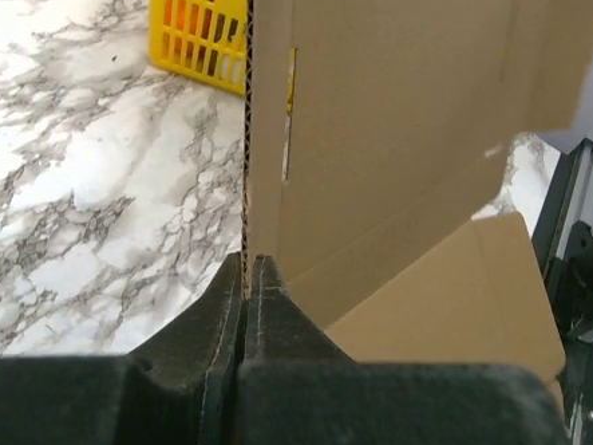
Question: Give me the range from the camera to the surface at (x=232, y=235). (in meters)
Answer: 0.525 m

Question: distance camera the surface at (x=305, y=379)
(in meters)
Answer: 0.033 m

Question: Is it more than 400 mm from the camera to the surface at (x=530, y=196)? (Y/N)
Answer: Y

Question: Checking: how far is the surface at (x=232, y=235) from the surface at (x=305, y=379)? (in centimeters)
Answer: 49.7 cm

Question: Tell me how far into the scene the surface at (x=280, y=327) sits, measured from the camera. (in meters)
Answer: 0.091 m

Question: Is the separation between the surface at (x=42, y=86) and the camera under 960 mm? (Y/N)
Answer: Y

